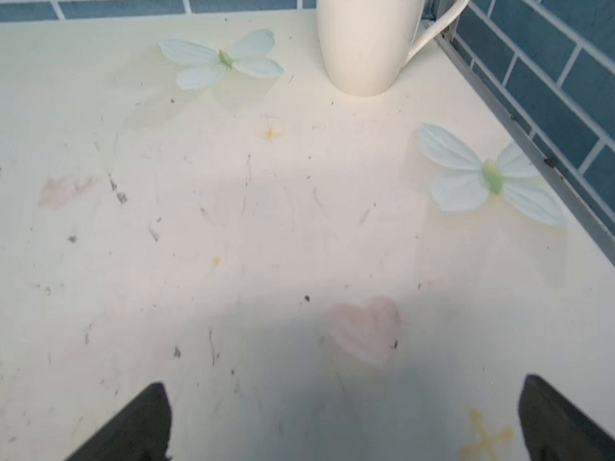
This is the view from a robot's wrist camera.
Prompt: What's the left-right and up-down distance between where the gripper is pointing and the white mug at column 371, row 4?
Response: Right: 0.9 inches, up: 3.4 inches.

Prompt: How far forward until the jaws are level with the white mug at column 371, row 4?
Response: 8.4 inches.

